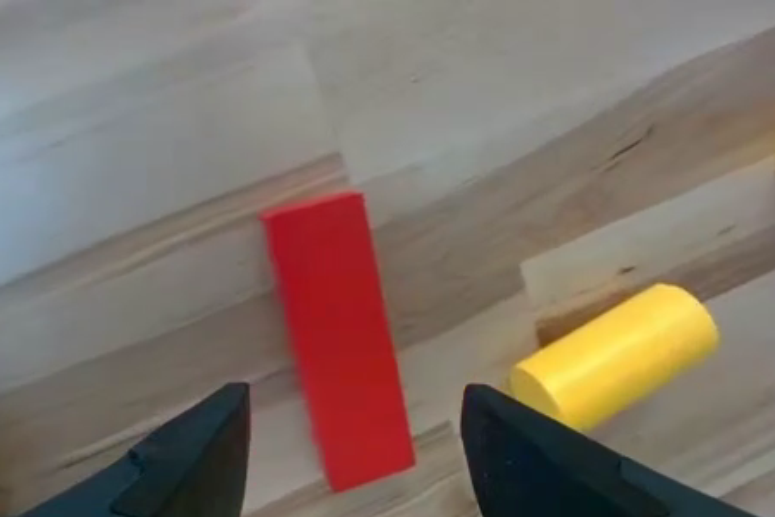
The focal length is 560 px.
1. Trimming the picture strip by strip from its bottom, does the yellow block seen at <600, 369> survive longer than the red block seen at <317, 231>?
no
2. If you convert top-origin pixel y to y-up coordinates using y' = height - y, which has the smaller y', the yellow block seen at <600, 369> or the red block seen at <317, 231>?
the yellow block
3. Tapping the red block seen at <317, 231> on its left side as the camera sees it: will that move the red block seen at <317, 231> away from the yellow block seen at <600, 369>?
no
